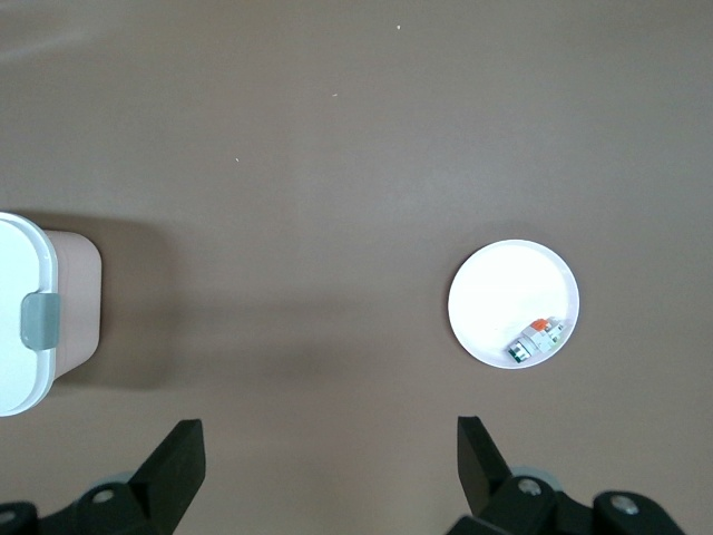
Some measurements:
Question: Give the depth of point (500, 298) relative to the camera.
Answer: 24.4 in.

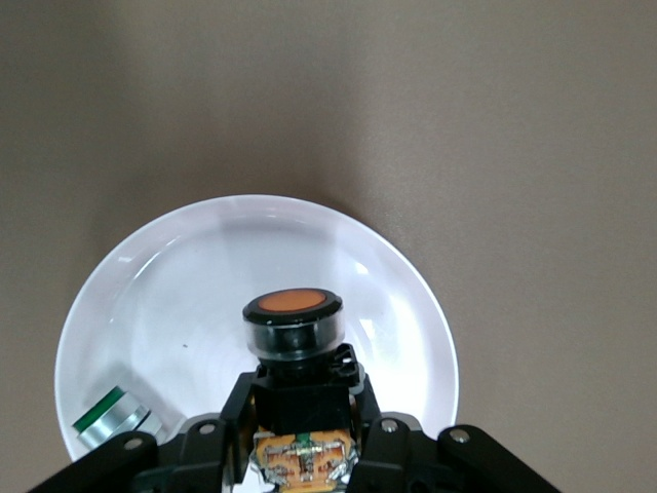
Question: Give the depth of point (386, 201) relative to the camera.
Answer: 7.5 in.

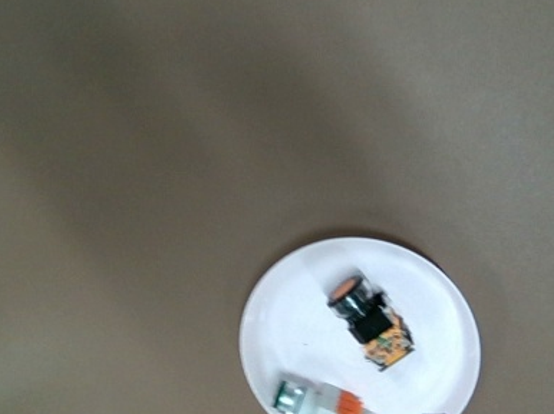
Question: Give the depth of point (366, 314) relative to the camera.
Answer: 16.2 in.

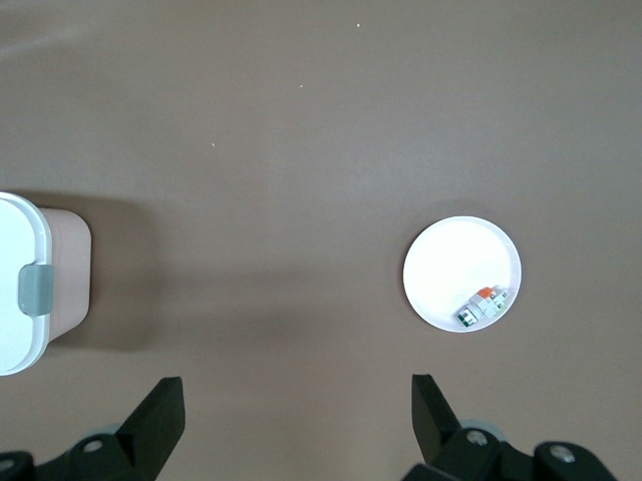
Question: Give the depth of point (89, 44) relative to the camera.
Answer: 24.2 in.

